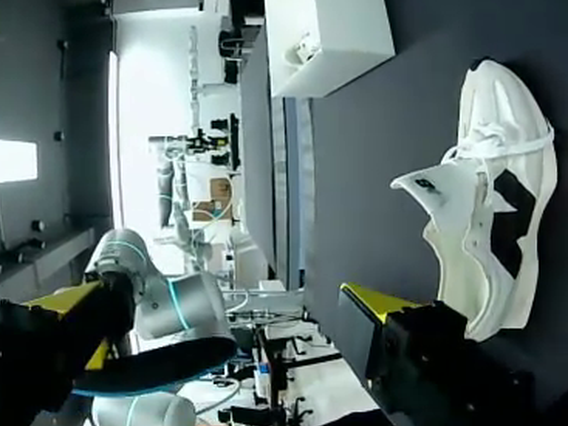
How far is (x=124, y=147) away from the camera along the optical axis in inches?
163.89

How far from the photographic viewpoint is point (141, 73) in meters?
3.959

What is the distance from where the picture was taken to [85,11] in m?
3.577

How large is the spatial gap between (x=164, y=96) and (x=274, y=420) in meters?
4.540

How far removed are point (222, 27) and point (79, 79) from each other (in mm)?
2414

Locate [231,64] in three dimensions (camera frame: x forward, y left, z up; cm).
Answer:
(348.5, 57.8, 173.5)

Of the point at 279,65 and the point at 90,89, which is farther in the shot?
the point at 90,89

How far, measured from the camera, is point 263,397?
2.040 m

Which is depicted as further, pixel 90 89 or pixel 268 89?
pixel 90 89

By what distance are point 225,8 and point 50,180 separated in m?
3.249

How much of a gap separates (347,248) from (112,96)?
4.476 m

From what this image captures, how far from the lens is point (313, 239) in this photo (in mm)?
1032

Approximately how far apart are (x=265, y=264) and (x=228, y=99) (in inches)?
93.89

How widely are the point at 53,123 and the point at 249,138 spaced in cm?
330.7

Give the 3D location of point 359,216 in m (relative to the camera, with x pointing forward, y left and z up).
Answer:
(0.711, -0.169, -0.009)

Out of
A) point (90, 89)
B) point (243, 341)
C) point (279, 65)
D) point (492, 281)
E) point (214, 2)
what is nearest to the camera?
point (492, 281)

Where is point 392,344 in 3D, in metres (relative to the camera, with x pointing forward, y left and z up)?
(0.078, -0.029, -0.035)

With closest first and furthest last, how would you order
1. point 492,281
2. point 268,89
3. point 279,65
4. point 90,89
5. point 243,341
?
point 492,281, point 279,65, point 268,89, point 243,341, point 90,89

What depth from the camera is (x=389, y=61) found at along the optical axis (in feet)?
1.666

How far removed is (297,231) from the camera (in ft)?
4.446

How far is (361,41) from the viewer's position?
1.517 feet

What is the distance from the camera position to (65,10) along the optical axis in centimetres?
331.5

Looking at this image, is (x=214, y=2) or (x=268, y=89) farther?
(x=214, y=2)
